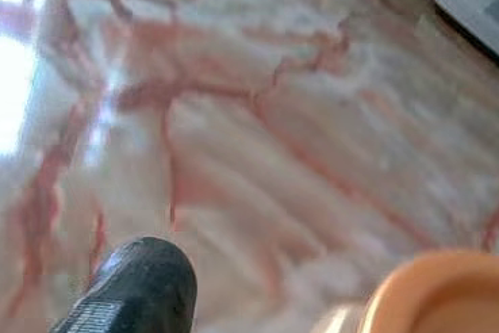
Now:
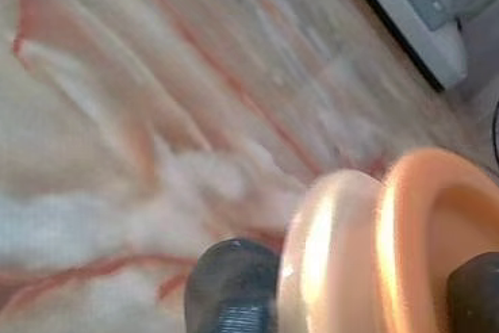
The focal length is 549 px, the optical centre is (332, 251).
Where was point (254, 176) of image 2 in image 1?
[367, 266]
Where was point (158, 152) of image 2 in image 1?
[283, 268]
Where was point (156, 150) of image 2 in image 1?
[281, 268]
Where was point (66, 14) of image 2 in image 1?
[204, 174]
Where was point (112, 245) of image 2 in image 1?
out of view
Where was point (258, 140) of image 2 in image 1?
[369, 231]
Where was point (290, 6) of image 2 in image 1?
[393, 88]
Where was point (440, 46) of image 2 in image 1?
out of view
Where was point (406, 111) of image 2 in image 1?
out of view
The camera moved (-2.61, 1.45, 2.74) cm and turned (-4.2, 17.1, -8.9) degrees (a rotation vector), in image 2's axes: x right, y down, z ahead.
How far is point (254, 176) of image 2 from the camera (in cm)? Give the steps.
Same point in image 1: (367, 266)
Lens distortion: small
Without the rotation = (367, 266) rotated by (4.2, -17.1, 8.9) degrees = (202, 218)
Parallax in x = 202 - 254 = -52 px
Pixels from centre = 202 - 332 = -130 px
Depth = (focal length * move right - pixels from centre * move ahead) / parallax = (549 * (-2.61) - (-130) * 2.74) / (-52) = (-1432.89 - (-356.2)) / (-52) = -1076.69 / (-52) = 20.7 cm
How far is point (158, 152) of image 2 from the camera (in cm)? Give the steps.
Same point in image 1: (283, 268)
Lens distortion: small
Without the rotation = (283, 268) rotated by (4.2, -17.1, 8.9) degrees = (109, 205)
Parallax in y = 205 - 152 = 53 px
Pixels from centre = 205 - 251 = -46 px
Depth = (focal length * move down - pixels from centre * move ahead) / parallax = (549 * 1.45 - (-46) * 2.74) / 53 = (796.05 - (-126.04)) / 53 = 922.09 / 53 = 17.4 cm
